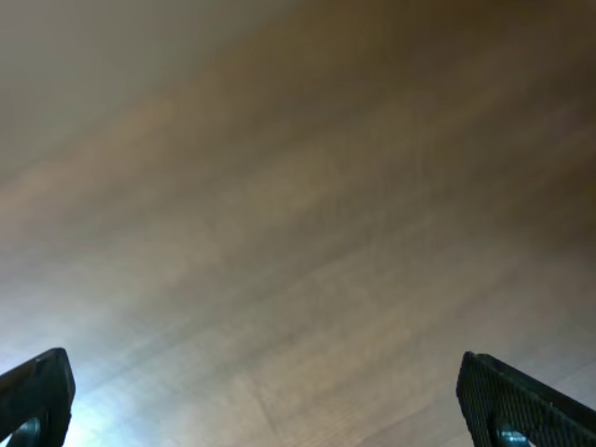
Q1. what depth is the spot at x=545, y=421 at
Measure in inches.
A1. 2.7 in.

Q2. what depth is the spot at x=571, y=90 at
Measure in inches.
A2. 15.8 in.

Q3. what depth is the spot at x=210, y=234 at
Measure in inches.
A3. 15.0 in.

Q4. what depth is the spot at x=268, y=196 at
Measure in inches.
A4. 15.2 in.

